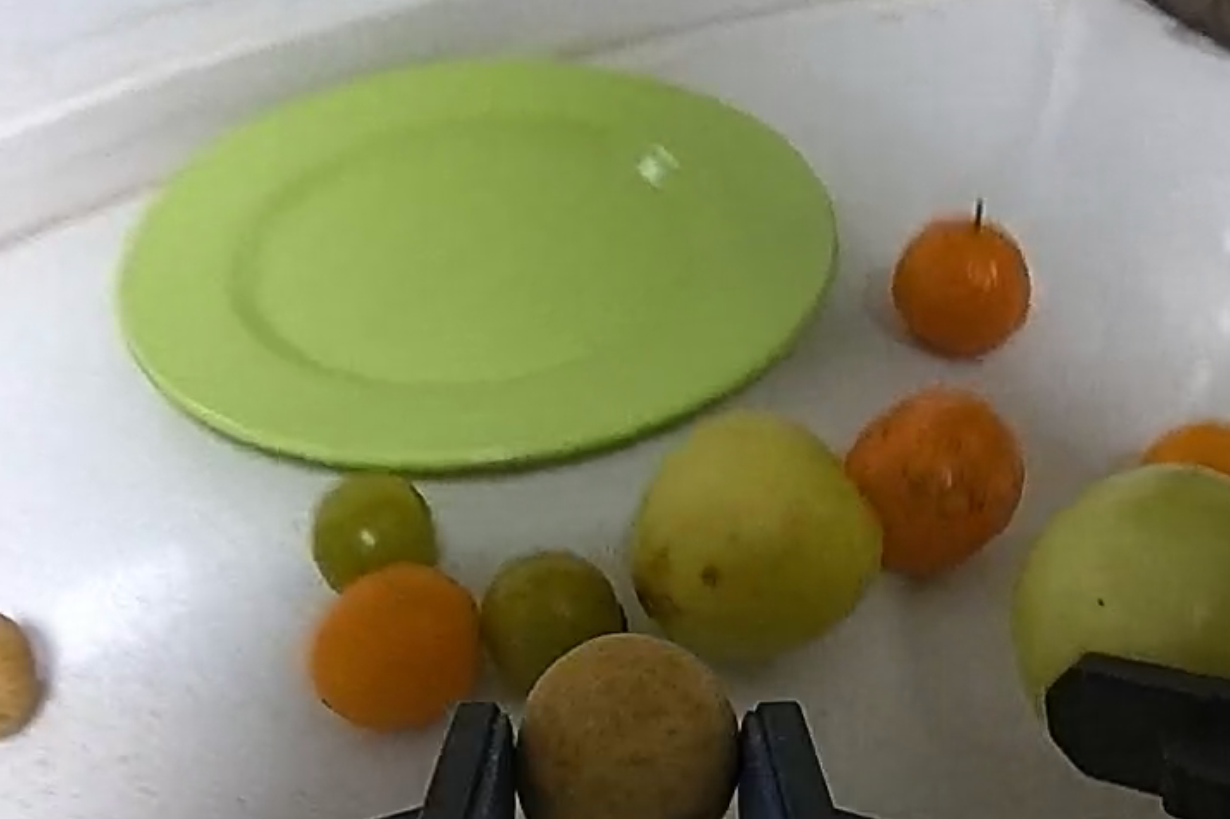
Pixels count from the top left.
Q: Would the small orange at (401, 635) be left of centre in a horizontally flipped copy of this image?
A: no
Q: If the small orange at (401, 635) gets towed away from the middle of the image, which side goes first, right or left?
A: left
